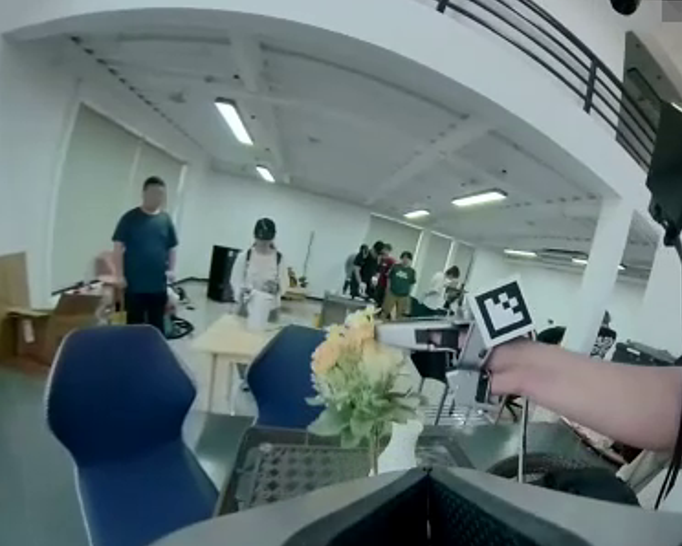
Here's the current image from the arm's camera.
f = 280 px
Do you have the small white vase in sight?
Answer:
Yes
